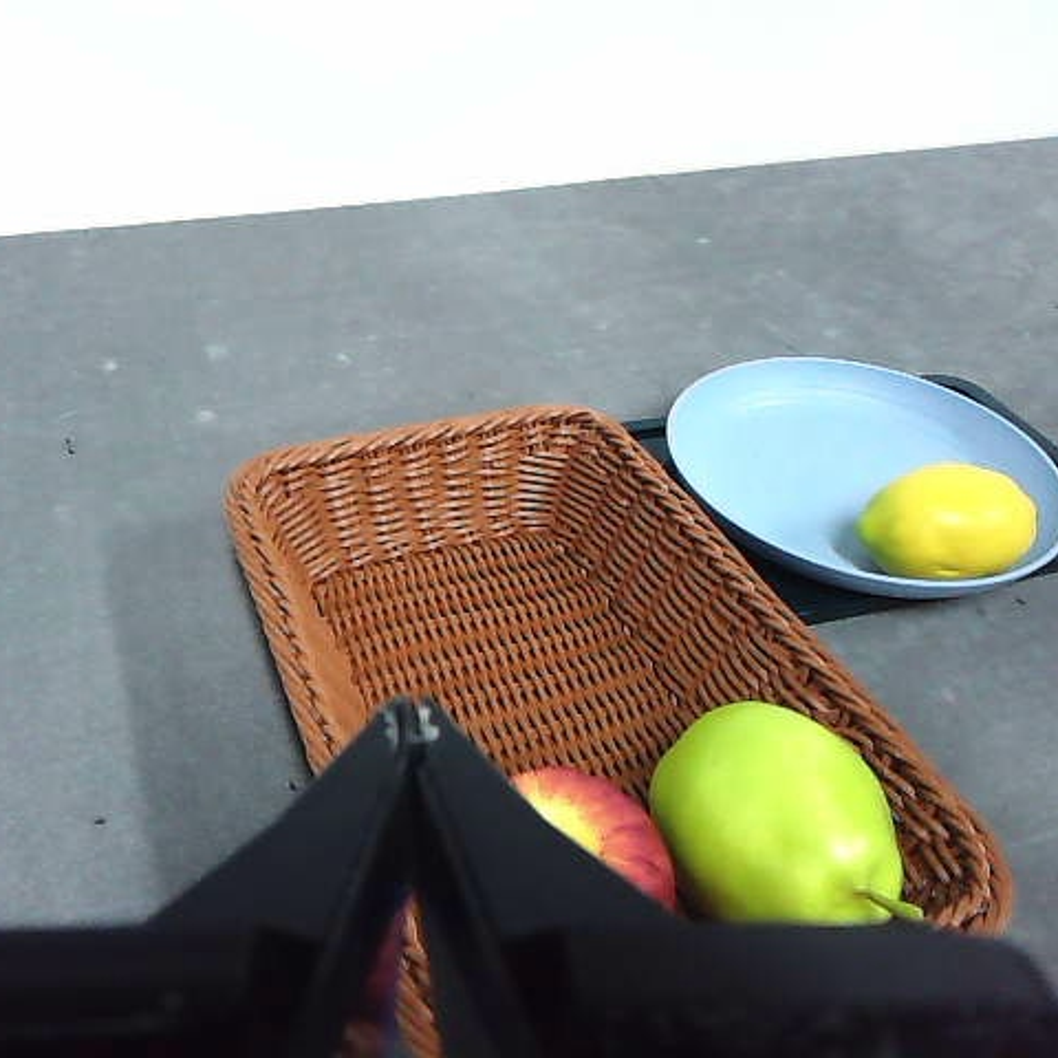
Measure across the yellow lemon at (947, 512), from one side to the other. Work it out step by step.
Actual size ≈ 5.7 cm
Edge pixels: (947, 463), (947, 578)
Apparent size = 578 - 463 = 115 px
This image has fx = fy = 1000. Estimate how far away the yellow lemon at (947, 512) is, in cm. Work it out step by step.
Distance from the camera = focal length * actual size / apparent size = 1000 * 5.7 / 115 = 49.6 cm
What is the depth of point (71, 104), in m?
0.711
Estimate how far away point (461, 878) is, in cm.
8.7
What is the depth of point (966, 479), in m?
0.470
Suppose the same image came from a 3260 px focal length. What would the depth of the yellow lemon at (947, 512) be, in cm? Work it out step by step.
Distance from the camera = focal length * actual size / apparent size = 3260 * 5.7 / 115 = 161.6 cm
